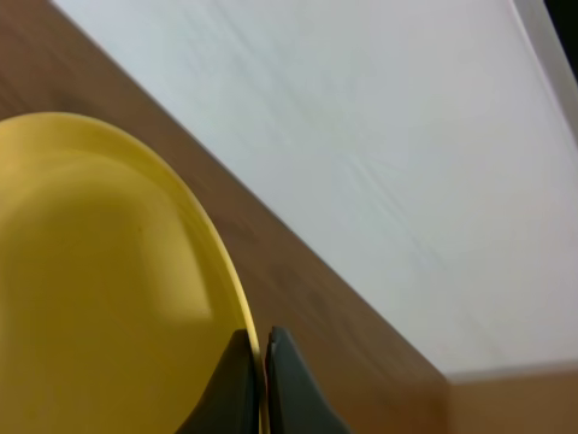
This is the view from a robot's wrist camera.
Estimate depth: the pale yellow plate at (x=49, y=277). Use cm. Round it. Leave out the unit. -> 13
Of the spot at (x=129, y=397) and the spot at (x=481, y=128), which is a longer way from the camera? -> spot at (x=481, y=128)
Tell me which of the spot at (x=470, y=40) and the spot at (x=308, y=293) is more distant from the lens. -> spot at (x=308, y=293)
Less than 20cm between the lens and the spot at (x=170, y=370)? -> Yep.
Not the pixel distance, the real one: how far is the spot at (x=481, y=128) from the pale yellow plate at (x=49, y=277)? Use cm. Round it. Leave out the unit. -> 46
Of the spot at (x=320, y=368) and the spot at (x=130, y=382), which lies nearer to the camera? -> spot at (x=130, y=382)
